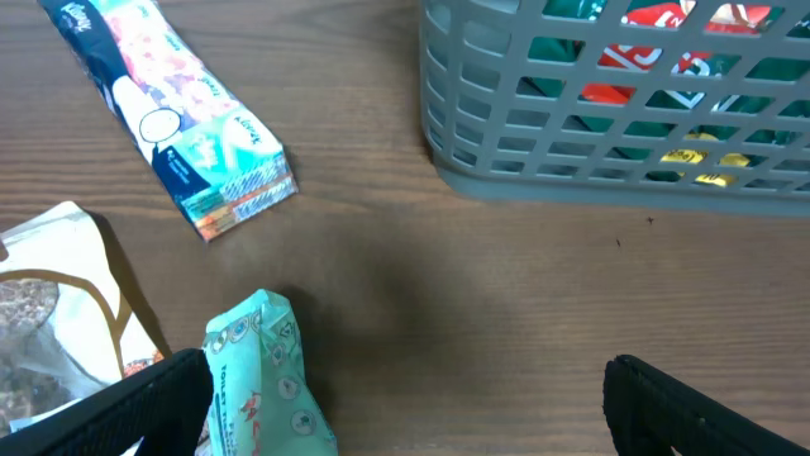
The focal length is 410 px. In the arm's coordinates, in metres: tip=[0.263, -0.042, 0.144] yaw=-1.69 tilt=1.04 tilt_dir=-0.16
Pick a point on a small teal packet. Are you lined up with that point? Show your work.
Small teal packet: pixel (260, 381)
Spot straight below the gripper: (385, 446)
Gap right in the image ≈ -0.061 m
Gap up in the image ≈ 0.021 m
Image right, in the arm's axes = (cos(yaw), sin(yaw)) = (cos(-1.69), sin(-1.69)) = (-0.119, -0.993)
Image up, in the arm's axes = (-sin(yaw), cos(yaw)) = (0.993, -0.119)
Move = gap right × image right + gap up × image up = -0.061 × (-0.119, -0.993) + 0.021 × (0.993, -0.119) = (0.028, 0.058) m
Target = tip + move = (0.263, -0.042) + (0.028, 0.058) = (0.291, 0.016) m
Length of the move = √(0.028² + 0.058²) = 0.064 m
Lined up (within 0.02 m)? 0.064 ≥ 0.02, so no
